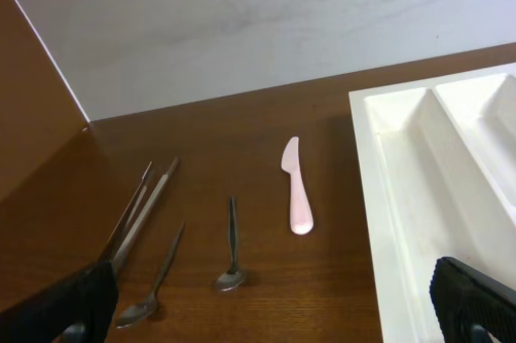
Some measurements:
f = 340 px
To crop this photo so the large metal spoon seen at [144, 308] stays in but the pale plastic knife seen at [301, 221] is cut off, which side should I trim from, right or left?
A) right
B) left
A
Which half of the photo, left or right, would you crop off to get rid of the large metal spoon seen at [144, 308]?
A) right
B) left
B
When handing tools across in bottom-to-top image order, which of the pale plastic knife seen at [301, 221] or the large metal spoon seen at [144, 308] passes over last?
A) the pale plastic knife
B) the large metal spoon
A
